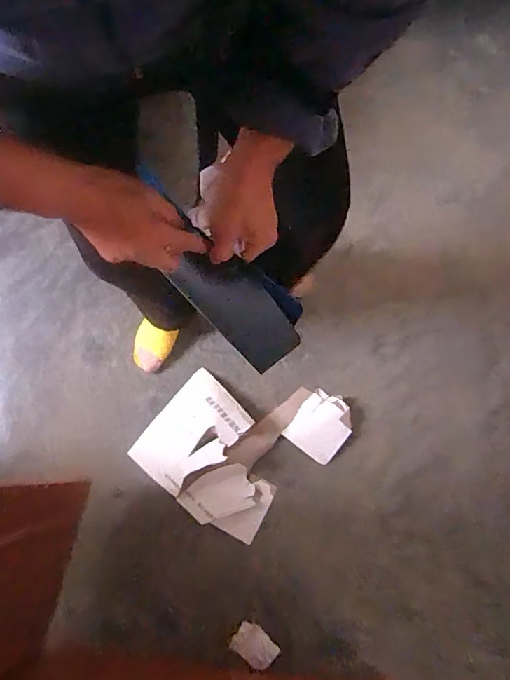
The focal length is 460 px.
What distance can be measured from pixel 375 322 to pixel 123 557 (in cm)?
77.0

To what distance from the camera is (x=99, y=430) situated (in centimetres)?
103.4

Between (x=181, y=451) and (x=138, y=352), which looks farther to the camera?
(x=138, y=352)

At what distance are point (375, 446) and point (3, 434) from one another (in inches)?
32.92

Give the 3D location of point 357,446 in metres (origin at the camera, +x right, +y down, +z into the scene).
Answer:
(0.233, 0.242, 1.036)

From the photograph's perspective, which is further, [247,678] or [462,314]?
[462,314]

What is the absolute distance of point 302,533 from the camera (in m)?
0.982

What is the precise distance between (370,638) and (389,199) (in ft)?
3.225

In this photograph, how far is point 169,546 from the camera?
0.977 metres

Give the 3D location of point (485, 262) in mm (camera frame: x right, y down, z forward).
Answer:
(601, -202, 1194)

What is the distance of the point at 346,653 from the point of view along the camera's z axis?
90.8 cm

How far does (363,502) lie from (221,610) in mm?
373

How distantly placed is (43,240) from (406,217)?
941 mm

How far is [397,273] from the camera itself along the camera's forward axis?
1161 millimetres

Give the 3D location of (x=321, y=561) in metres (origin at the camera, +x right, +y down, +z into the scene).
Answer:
(0.140, 0.468, 0.967)

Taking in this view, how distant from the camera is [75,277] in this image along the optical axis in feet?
3.683

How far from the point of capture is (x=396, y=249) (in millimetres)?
1187

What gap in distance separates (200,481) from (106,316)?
44.7 cm

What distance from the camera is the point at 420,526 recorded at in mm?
993

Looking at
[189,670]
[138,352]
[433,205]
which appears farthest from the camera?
[433,205]

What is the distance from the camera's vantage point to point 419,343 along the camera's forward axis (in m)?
1.104

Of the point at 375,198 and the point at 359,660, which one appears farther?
the point at 375,198

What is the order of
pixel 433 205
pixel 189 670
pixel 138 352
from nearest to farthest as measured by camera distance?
1. pixel 189 670
2. pixel 138 352
3. pixel 433 205
